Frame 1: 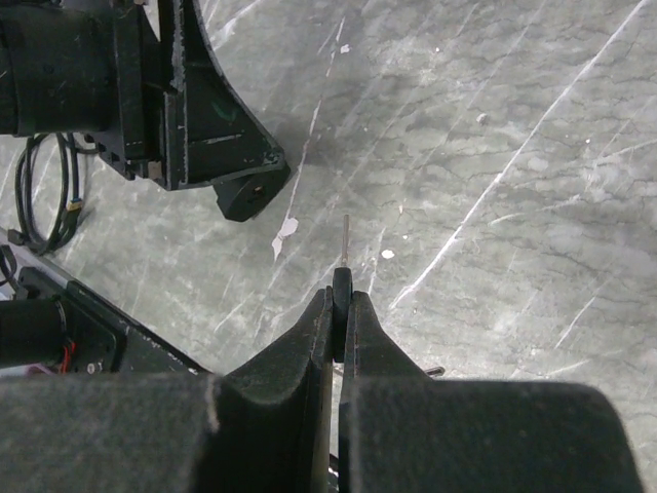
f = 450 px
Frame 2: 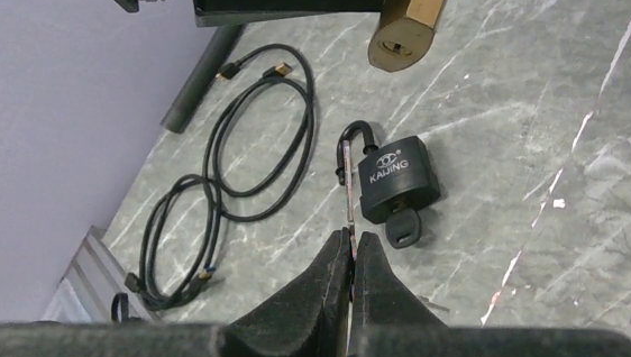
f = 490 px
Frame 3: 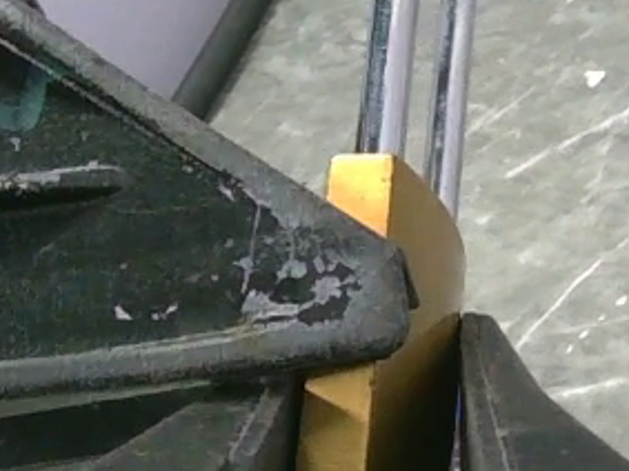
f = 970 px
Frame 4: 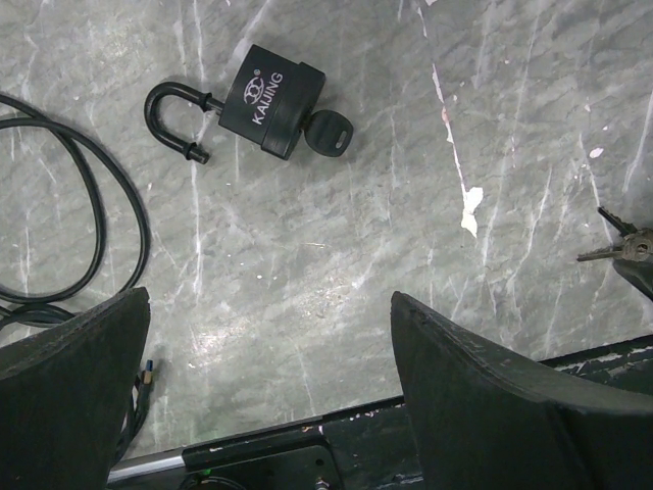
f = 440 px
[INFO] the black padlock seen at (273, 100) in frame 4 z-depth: 260 mm.
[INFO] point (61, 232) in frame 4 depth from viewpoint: 303 mm.
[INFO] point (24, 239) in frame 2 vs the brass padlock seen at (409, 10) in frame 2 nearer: The brass padlock seen at (409, 10) in frame 2.
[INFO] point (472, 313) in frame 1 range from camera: 240 mm.
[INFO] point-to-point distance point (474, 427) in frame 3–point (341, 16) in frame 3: 569 mm.
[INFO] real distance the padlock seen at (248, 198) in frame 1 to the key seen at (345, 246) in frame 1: 79 mm.
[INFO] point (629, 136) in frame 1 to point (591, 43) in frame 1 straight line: 52 mm.
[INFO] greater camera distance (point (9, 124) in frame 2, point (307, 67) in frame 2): Point (9, 124) in frame 2.
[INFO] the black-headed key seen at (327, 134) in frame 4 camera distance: 271 mm.
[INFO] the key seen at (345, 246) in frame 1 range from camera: 286 mm.
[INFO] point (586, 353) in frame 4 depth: 327 mm.
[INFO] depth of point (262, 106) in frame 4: 261 mm.
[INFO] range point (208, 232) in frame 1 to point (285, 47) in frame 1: 154 mm.
